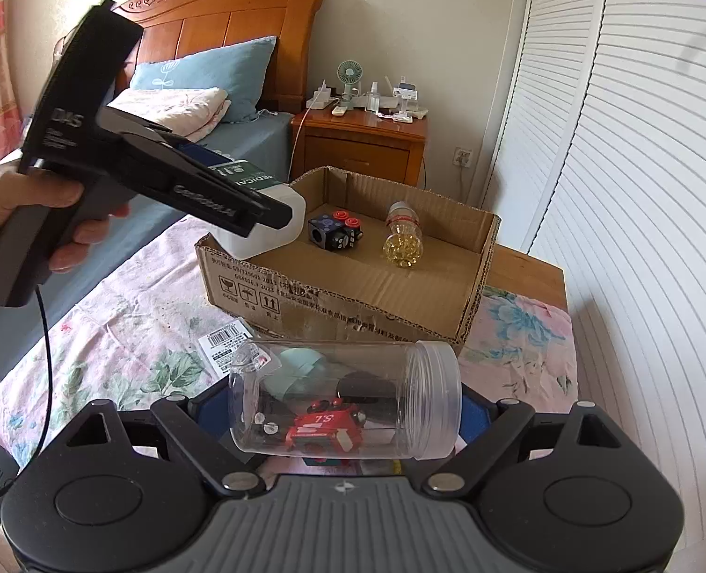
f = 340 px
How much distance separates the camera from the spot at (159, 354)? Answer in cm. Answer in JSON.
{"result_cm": 29.4}
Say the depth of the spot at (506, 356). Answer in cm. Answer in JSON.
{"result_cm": 32.6}
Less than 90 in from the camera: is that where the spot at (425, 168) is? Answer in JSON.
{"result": true}
